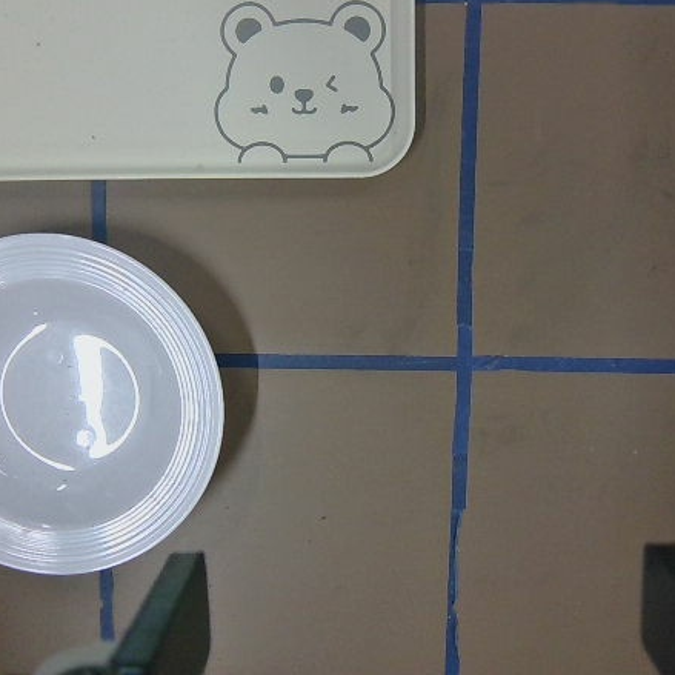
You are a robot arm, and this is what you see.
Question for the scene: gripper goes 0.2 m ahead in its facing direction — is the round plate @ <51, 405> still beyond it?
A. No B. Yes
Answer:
B.
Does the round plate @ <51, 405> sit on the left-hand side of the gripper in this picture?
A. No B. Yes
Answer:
B.
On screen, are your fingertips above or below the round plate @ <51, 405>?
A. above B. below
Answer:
B.
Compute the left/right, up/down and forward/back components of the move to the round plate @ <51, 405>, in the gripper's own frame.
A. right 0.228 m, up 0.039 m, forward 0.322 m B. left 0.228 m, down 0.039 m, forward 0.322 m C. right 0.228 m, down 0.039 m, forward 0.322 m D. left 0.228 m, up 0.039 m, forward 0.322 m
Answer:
B.
